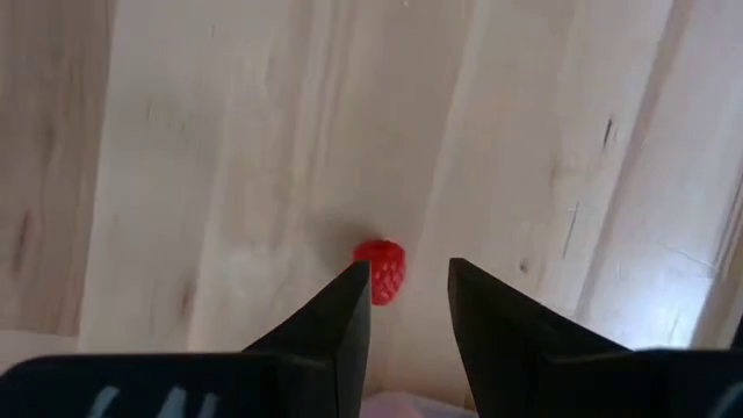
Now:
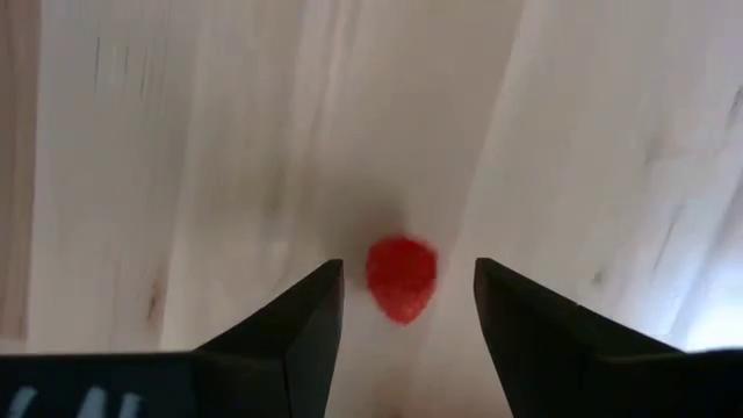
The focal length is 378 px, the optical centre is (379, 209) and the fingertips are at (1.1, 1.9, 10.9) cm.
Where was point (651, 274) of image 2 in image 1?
[561, 263]
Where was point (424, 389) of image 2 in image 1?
[400, 359]
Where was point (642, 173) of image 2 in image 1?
[547, 188]
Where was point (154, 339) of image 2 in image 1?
[186, 330]
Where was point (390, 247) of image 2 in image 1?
[369, 247]
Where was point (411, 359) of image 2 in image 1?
[389, 334]
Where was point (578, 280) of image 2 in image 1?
[511, 268]
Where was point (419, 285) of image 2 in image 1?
[393, 275]
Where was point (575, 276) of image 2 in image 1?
[508, 265]
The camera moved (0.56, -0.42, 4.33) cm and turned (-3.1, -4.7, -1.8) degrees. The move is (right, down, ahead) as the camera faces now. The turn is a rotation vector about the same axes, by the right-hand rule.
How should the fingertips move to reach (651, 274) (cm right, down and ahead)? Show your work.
In image 1: (561, 263)
Lens distortion: small
Without the rotation = (561, 263) rotated by (3.1, 4.7, 1.8) degrees = (598, 251)
Disparity in x = 598 - 651 = -53 px
Pixels from centre = 598 - 379 = 219 px
Depth = (focal length * move right - pixels from centre * move ahead) / disparity = (378 * 0.56 - 219 * 4.33) / (-53) = (211.68 - 948.27) / (-53) = -736.59 / (-53) = 13.9 cm
Right of the camera = (x - centre x) * depth / focal length = (651 - 379) * 13.9 / 378 = 10.0 cm
Down from the camera = (y - centre y) * depth / focal length = (274 - 209) * 13.9 / 378 = 2.4 cm
Offset = (right, down, depth) - fingertips = (10.0, 2.4, 13.9) - (1.1, 1.9, 10.9) = (8.9, 0.5, 3.0) cm
Between the fingers? no
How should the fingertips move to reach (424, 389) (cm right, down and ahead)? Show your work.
In image 1: (400, 359)
Lens distortion: small
Without the rotation = (400, 359) rotated by (3.1, 4.7, 1.8) degrees = (426, 338)
Disparity in y = 338 - 389 = -51 px
Pixels from centre = 338 - 209 = 129 px
Depth = (focal length * move down - pixels from centre * move ahead) / disparity = (378 * (-0.42) - 129 * 4.33) / (-51) = (-158.76 - 558.57) / (-51) = -717.33 / (-51) = 14.1 cm
Right of the camera = (x - centre x) * depth / focal length = (424 - 379) * 14.1 / 378 = 1.7 cm
Down from the camera = (y - centre y) * depth / focal length = (389 - 209) * 14.1 / 378 = 6.7 cm
Offset = (right, down, depth) - fingertips = (1.7, 6.7, 14.1) - (1.1, 1.9, 10.9) = (0.6, 4.8, 3.2) cm
Between the fingers? no
